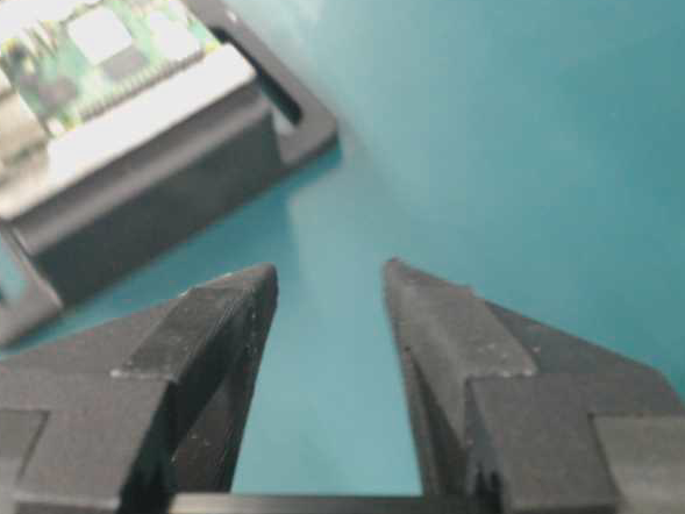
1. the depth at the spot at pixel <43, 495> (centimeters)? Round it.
7 cm
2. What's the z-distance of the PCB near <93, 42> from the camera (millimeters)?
280 mm
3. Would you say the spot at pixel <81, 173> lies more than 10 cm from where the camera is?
Yes
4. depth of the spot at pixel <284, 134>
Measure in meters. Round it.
0.31 m
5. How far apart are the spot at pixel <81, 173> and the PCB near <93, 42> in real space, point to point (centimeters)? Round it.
6 cm
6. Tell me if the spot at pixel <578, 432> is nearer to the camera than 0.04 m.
No
